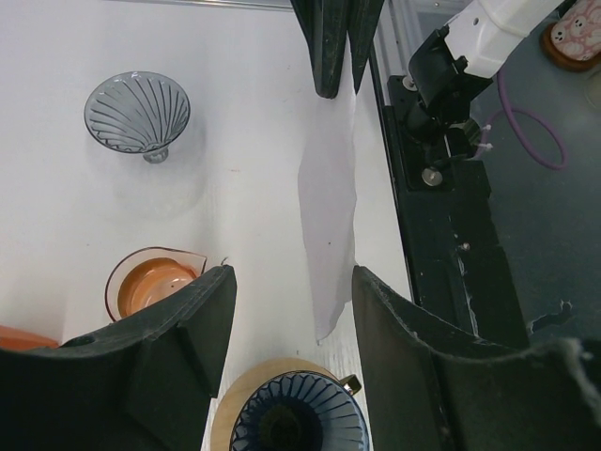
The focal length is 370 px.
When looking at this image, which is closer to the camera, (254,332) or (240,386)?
(240,386)

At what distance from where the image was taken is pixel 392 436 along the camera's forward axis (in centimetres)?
7.9

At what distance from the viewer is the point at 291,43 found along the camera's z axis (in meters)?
0.573

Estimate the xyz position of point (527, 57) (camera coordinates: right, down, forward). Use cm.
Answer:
(38.9, -29.9, 63.4)

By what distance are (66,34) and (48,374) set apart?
2.110ft

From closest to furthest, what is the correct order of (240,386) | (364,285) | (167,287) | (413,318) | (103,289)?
(413,318)
(364,285)
(240,386)
(167,287)
(103,289)

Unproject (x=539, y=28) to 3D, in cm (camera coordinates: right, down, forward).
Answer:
(43.2, -36.8, 66.7)

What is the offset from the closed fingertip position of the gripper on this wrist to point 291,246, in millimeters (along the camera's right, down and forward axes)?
(-11, 5, 302)

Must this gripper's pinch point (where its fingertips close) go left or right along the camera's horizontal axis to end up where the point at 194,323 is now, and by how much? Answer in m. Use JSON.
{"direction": "left", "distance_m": 0.023}

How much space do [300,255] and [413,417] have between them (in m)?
0.386

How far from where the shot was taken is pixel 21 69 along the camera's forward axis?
492mm

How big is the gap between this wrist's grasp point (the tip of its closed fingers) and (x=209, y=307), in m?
0.049

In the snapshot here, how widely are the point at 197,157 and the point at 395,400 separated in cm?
45.4

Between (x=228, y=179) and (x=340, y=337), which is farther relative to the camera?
(x=228, y=179)

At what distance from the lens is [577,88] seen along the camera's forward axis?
0.623 meters

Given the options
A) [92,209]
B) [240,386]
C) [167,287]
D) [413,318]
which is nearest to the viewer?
[413,318]

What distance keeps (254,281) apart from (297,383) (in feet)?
0.570

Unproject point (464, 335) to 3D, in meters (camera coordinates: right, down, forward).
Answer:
(0.035, 0.023, 0.079)

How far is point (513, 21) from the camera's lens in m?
0.348

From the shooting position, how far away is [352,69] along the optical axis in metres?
0.158

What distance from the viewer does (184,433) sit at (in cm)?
8.7

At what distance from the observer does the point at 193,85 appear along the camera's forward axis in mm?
520

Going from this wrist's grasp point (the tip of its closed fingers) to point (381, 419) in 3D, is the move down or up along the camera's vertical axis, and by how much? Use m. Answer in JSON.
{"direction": "down", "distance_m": 0.029}

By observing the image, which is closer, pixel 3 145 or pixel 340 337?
pixel 340 337

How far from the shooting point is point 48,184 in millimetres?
439

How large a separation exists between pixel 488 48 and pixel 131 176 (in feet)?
1.411

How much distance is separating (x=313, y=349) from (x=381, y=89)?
1.306ft
